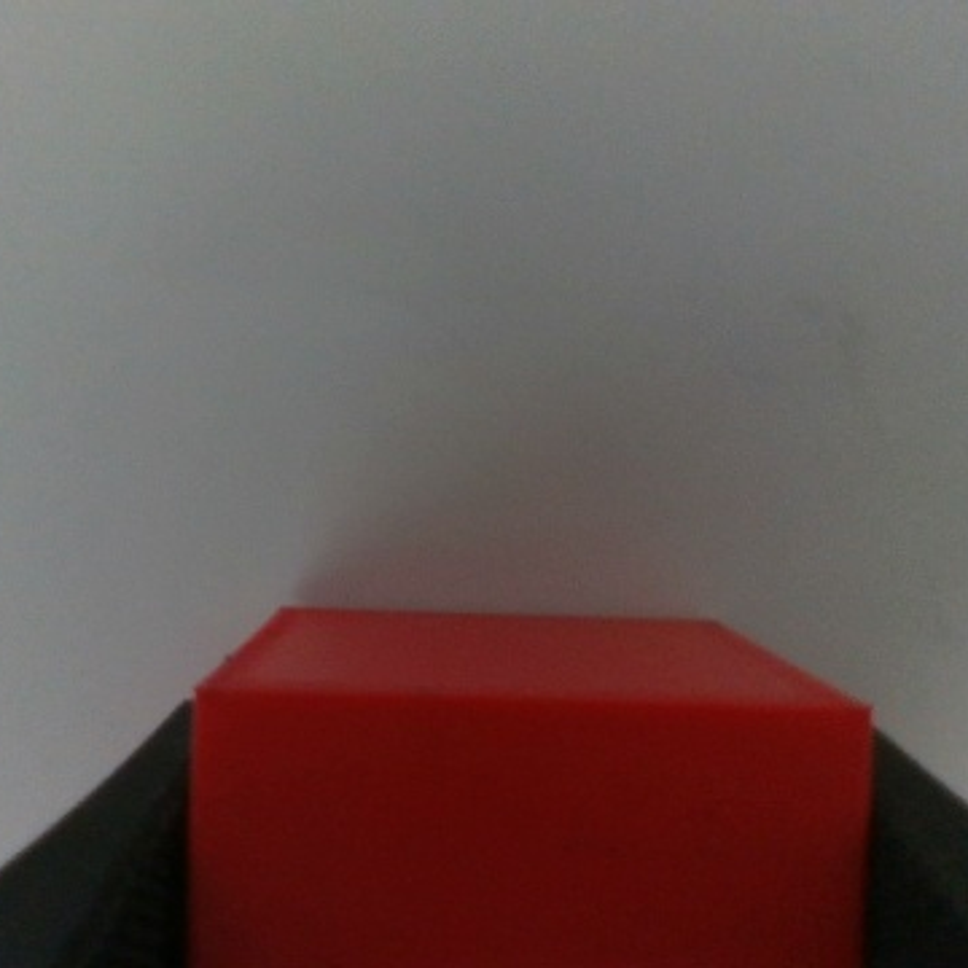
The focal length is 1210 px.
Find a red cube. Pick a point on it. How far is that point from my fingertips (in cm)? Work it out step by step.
Where the fingertips would meet: pixel (490, 818), depth ≈ 11.9 cm
Red cube: pixel (506, 791), depth ≈ 8.8 cm
Forward = object depth - fingertip depth = 8.8 - 11.9 = -3.1 cm
Right of the fingertips ≈ -0.1 cm
Down from the fingertips ≈ -1.0 cm
Distance = √(forward² + right² + down²) = √((-3.1)² + (-0.1)² + (-1.0)²) = 3.3 cm
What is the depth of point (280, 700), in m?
0.088
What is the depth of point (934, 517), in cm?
13.3
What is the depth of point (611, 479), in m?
0.132
